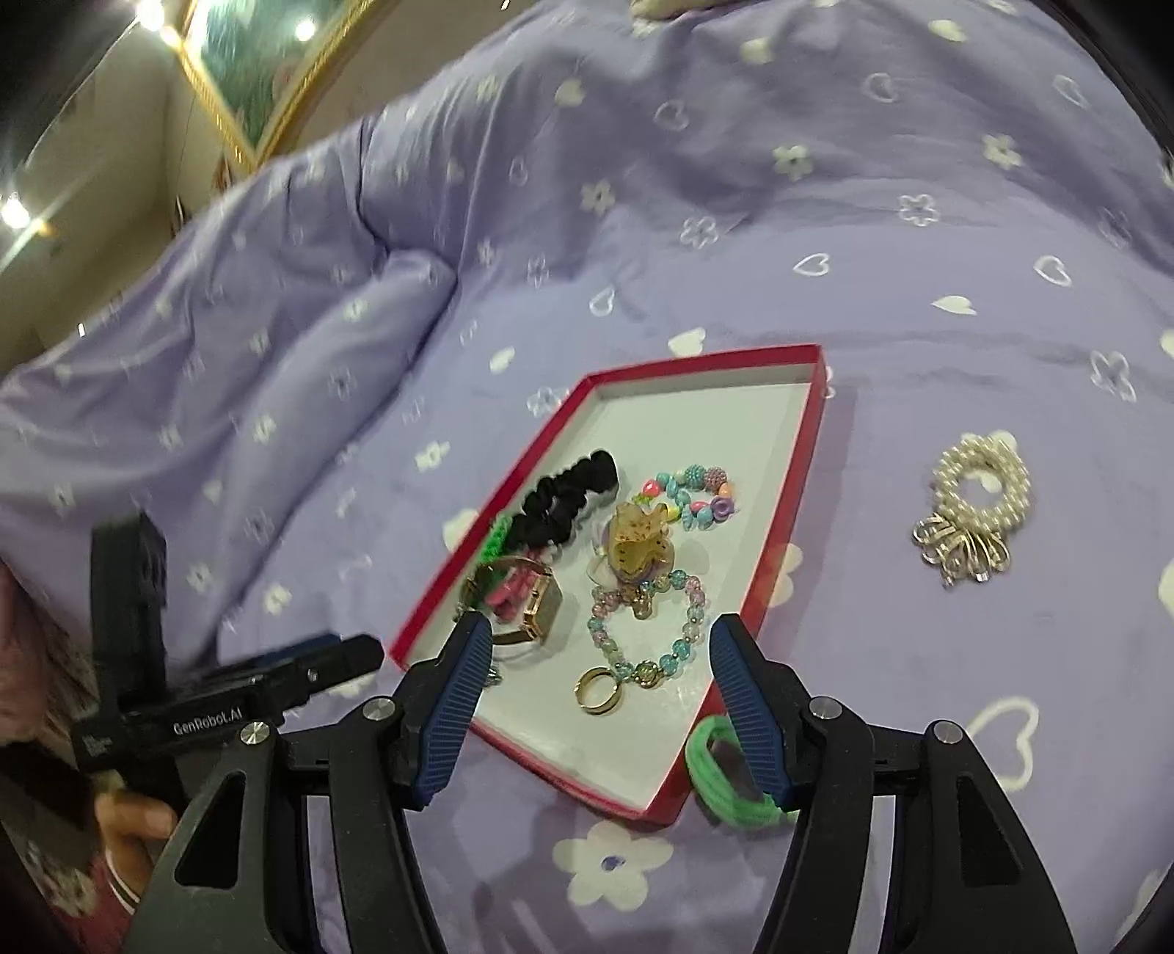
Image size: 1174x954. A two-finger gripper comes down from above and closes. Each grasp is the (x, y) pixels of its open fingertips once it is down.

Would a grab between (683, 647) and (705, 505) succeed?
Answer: No

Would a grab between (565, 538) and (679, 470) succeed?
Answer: No

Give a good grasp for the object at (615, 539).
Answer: [[588, 578], [693, 513]]

